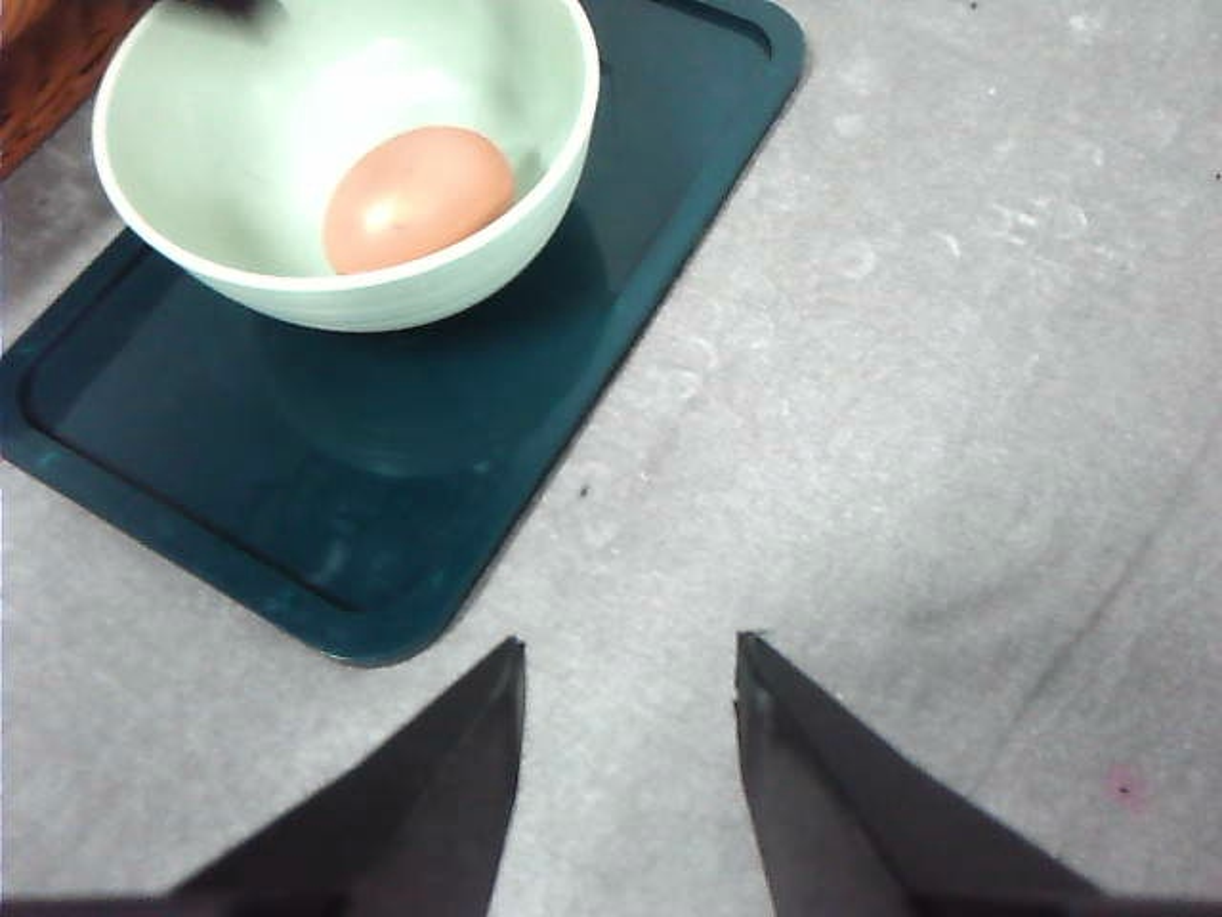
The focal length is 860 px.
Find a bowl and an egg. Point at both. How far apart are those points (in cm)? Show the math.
Bowl: pixel (231, 123), depth ~ 26.0 cm
Egg: pixel (426, 190), depth ~ 24.1 cm
Offset in the image plane ~ 6.8 cm
Depth offset = 26.0 - 24.1 = 1.9 cm
Straight-line distance = sqrt(offset in the image plane**2 + depth offset**2) = sqrt(6.8**2 + 1.9**2) = 7.1 cm
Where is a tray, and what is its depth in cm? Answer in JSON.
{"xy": [340, 478], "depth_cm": 24.9}
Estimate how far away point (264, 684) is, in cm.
22.9
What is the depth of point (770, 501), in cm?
24.7
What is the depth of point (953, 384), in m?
0.261
